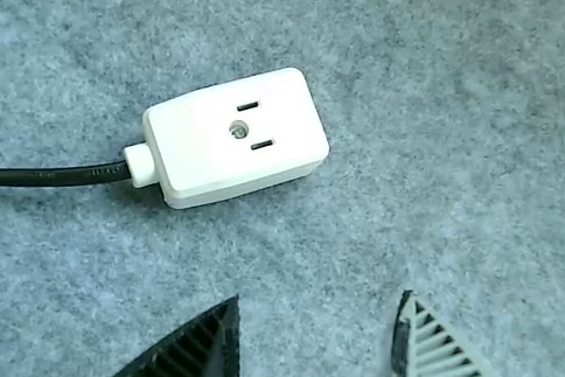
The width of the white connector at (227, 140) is 32 mm.
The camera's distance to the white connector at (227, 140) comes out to 150 mm.
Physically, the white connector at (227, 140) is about 57 mm in length.
